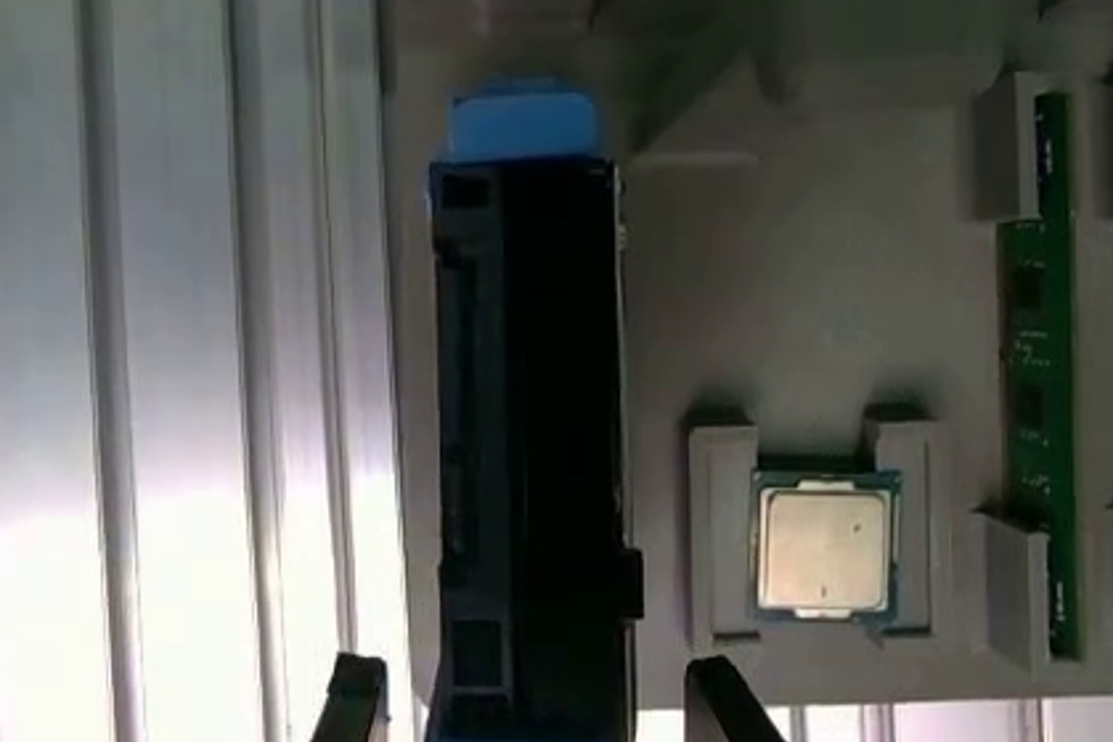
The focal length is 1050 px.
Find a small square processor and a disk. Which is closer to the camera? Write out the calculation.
Small square processor: pixel (820, 547), depth ~ 25.8 cm
Disk: pixel (531, 398), depth ~ 12.2 cm
Comparison: 12.2 < 25.8
Answer: disk
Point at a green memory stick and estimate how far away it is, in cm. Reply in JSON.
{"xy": [1034, 372], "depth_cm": 25.7}
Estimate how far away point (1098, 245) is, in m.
0.272
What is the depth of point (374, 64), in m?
0.279
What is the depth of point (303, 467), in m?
0.279
